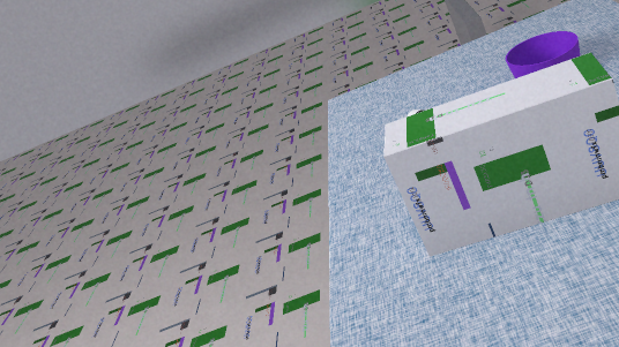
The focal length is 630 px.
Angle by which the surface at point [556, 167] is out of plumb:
0 degrees
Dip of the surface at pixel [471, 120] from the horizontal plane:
2 degrees
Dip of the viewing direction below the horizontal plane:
25 degrees
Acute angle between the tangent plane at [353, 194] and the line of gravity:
90 degrees
